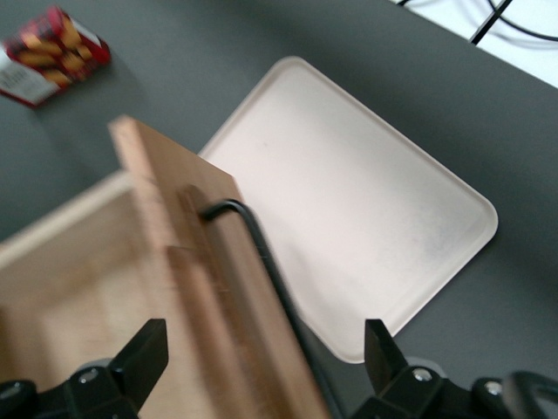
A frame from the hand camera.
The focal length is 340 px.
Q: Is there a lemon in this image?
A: No
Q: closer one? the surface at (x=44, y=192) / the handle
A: handle
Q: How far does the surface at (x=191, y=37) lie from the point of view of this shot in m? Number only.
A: 0.578
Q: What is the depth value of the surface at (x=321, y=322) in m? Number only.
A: 0.456
